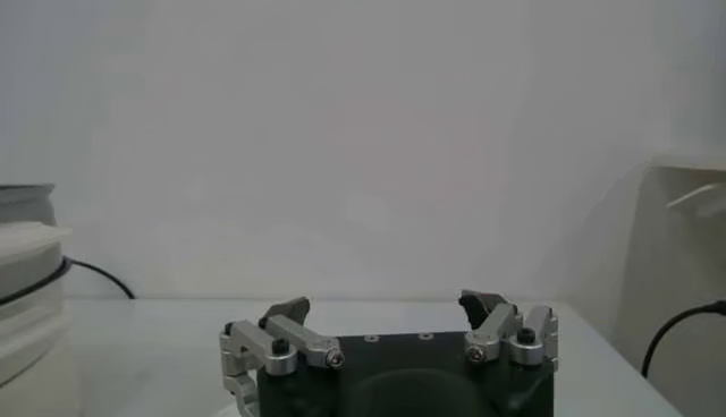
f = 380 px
How far from the camera would you say the surface at column 675, row 224 is?
A) 50.6 cm
B) 18.2 cm
C) 30.4 cm
D) 84.3 cm
Answer: A
From the camera, how far is the surface at column 168, row 272?
A) 37.2 cm
B) 63.8 cm
C) 21.7 cm
D) 12.7 cm
Answer: B
Which lies at the greater depth: the surface at column 613, row 28 or the surface at column 157, row 229?
A) the surface at column 613, row 28
B) the surface at column 157, row 229
Answer: B
Where along the depth axis is the surface at column 393, row 124, counting from the camera?
A) 26.6 cm
B) 225.6 cm
C) 54.3 cm
D) 110.7 cm
Answer: C
Depth reading at the surface at column 103, row 337?
A) 6.2 cm
B) 51.3 cm
C) 25.3 cm
D) 12.5 cm
Answer: B
The surface at column 573, row 260 — depth?
A) 254.5 cm
B) 55.6 cm
C) 118.9 cm
Answer: B
